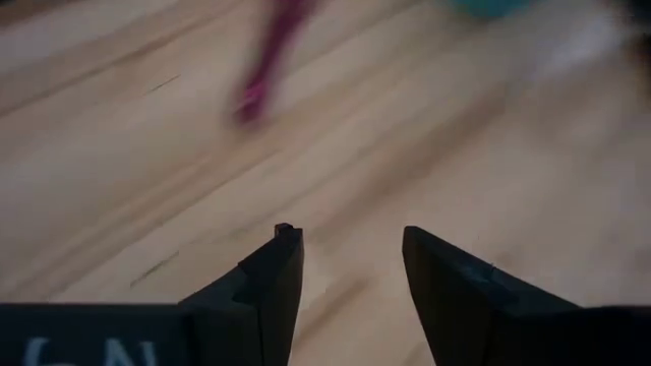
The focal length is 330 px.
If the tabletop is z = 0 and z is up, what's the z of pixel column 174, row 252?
It's 0 mm up.

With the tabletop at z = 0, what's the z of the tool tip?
The drop is 158 mm.

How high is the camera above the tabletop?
The camera is at 260 mm.

